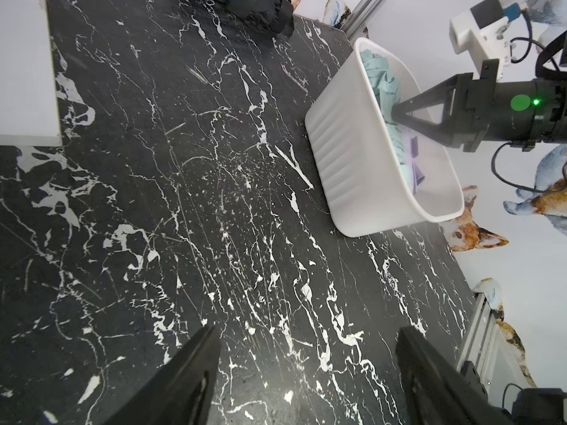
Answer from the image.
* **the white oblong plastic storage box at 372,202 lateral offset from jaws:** Right 7.6 centimetres
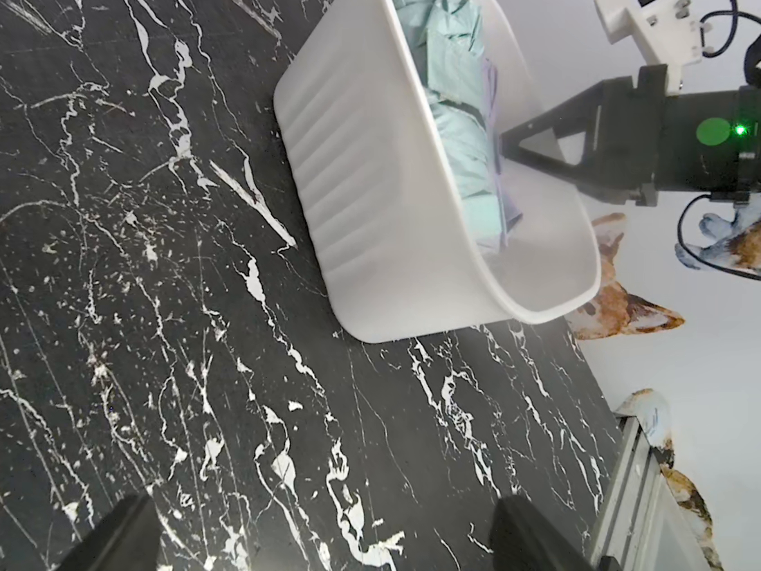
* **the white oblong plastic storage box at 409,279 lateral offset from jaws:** Right 4.8 centimetres
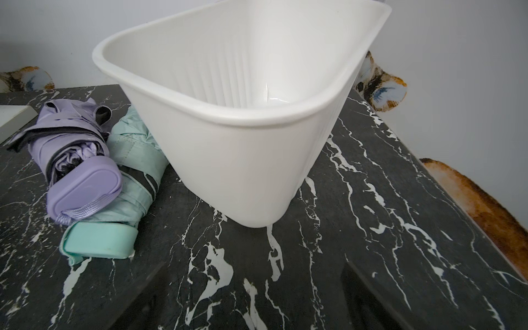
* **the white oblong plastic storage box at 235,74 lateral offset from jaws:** Left 3.1 centimetres
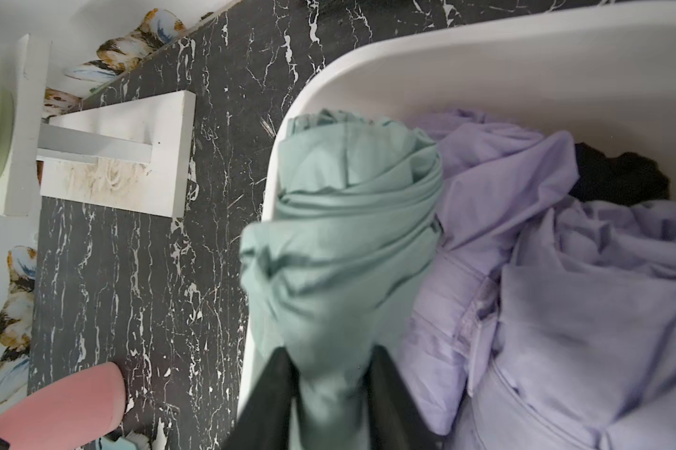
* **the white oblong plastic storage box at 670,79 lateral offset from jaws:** Right 9.7 centimetres
